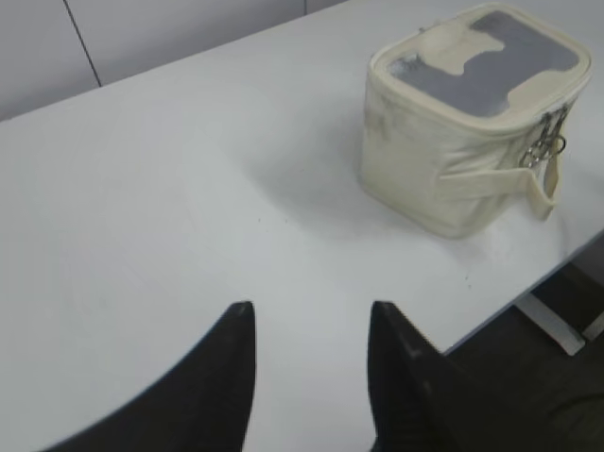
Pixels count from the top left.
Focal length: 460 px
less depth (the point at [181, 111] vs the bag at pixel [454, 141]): The bag at pixel [454, 141]
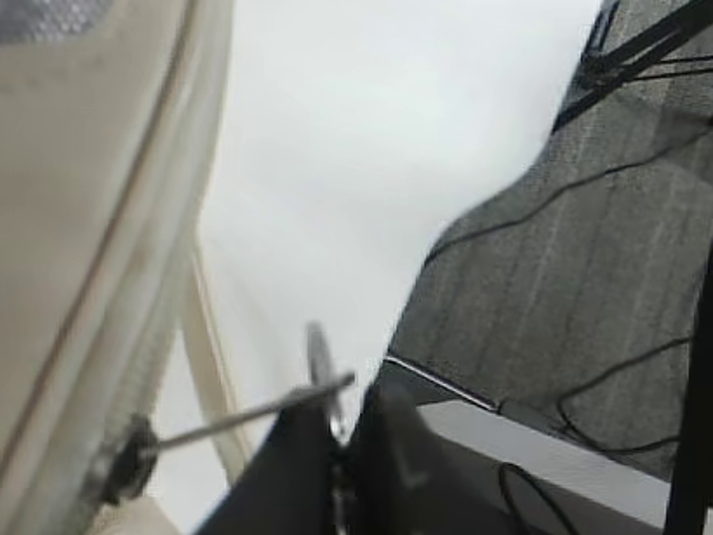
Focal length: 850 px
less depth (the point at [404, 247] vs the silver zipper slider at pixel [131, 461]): The silver zipper slider at pixel [131, 461]
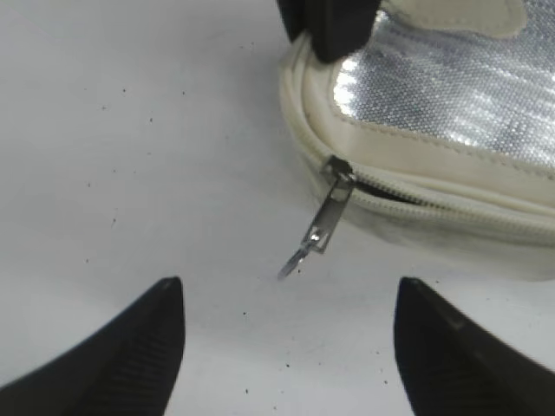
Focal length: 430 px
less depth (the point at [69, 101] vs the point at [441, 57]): The point at [441, 57]
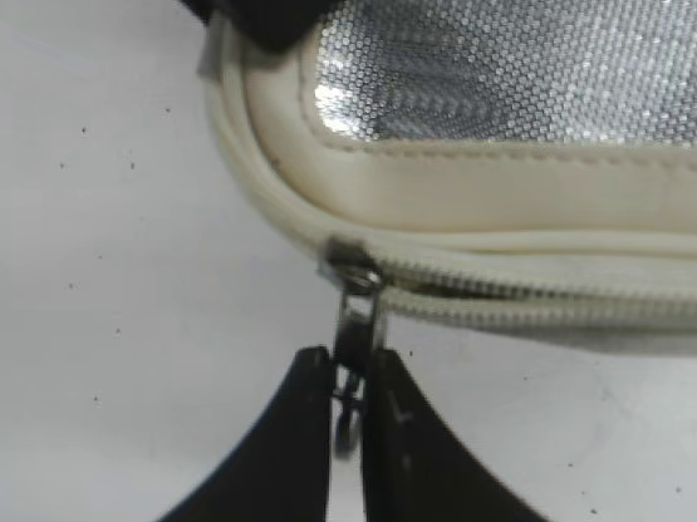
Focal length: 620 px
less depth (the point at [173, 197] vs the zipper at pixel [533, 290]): The zipper at pixel [533, 290]
